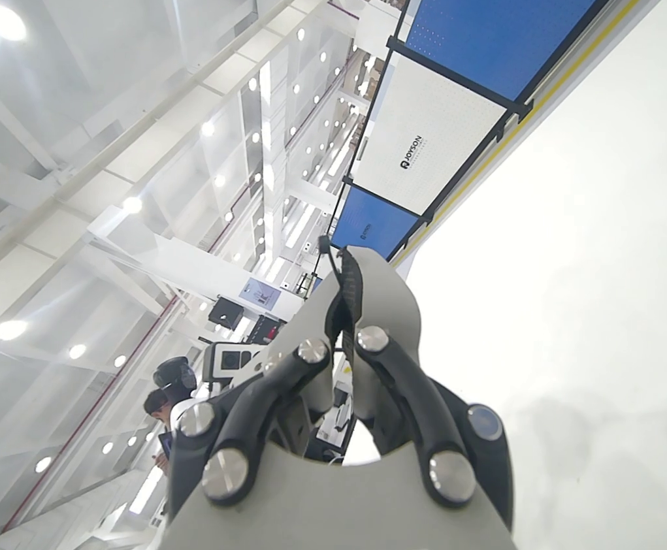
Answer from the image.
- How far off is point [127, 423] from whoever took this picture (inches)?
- 301.8in.
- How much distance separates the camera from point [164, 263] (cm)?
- 579.8cm.
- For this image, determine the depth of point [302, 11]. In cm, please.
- 755.7cm.
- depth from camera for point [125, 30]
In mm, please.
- 5360mm.
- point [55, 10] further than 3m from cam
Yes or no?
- Yes.
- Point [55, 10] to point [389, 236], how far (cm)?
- 596.6cm.
